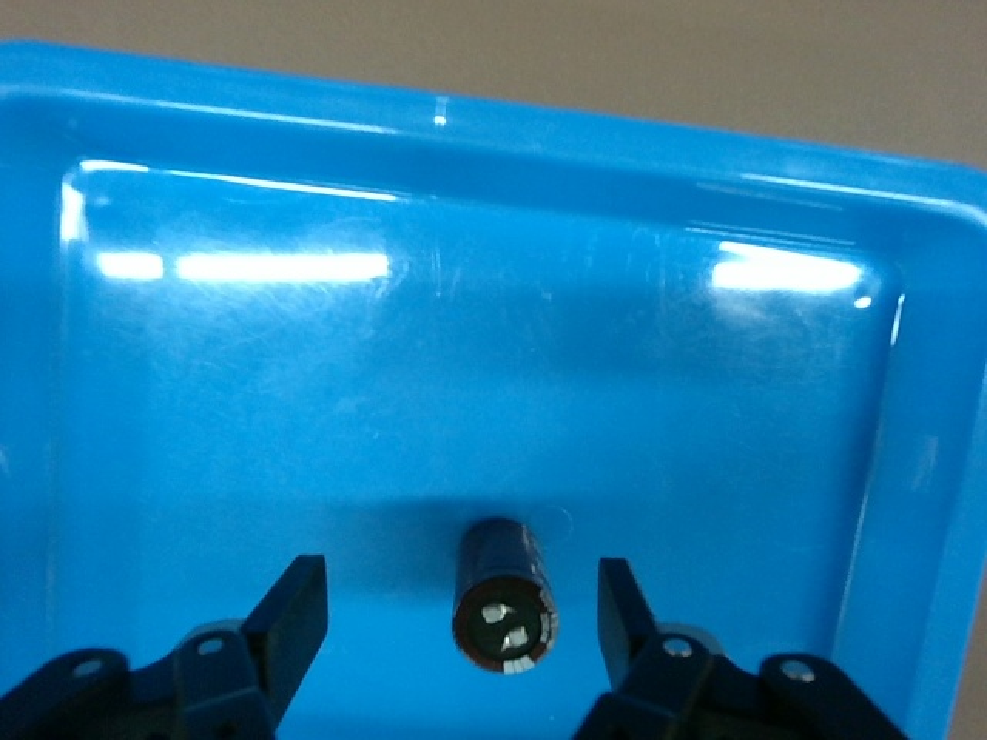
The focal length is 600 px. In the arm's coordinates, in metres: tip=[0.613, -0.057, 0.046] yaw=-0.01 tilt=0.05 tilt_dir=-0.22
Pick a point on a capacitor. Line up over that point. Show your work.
Capacitor: pixel (505, 617)
Where the gripper would land: (460, 602)
Offset right in the image ≈ 0.012 m
Offset up in the image ≈ -0.003 m
Image right, in the arm's axes = (cos(yaw), sin(yaw)) = (cos(-0.01), sin(-0.01)) = (1.000, -0.010)
Image up, in the arm's axes = (-sin(yaw), cos(yaw)) = (0.010, 1.000)
Move = offset right × image right + offset up × image up = 0.012 × (1.000, -0.010) + (-0.003) × (0.010, 1.000) = (0.012, -0.003) m
New position = tip + move = (0.613, -0.057) + (0.012, -0.003) = (0.625, -0.060) m
Distance to move = √(0.012² + (-0.003)²) = 0.012 m
Already lined up (within 0.02 m)? 0.012 < 0.02, so yes
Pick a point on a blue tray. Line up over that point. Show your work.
Blue tray: pixel (347, 322)
Where the gripper would land: (460, 602)
Offset right in the image ≈ -0.037 m
Offset up in the image ≈ 0.077 m
Image right, in the arm's axes = (cos(yaw), sin(yaw)) = (cos(-0.01), sin(-0.01)) = (1.000, -0.010)
Image up, in the arm's axes = (-sin(yaw), cos(yaw)) = (0.010, 1.000)
Move = offset right × image right + offset up × image up = -0.037 × (1.000, -0.010) + 0.077 × (0.010, 1.000) = (-0.036, 0.077) m
New position = tip + move = (0.613, -0.057) + (-0.036, 0.077) = (0.577, 0.020) m
Distance to move = √((-0.036)² + 0.077²) = 0.085 m
Already lined up (within 0.02 m)? 0.085 ≥ 0.02, so no
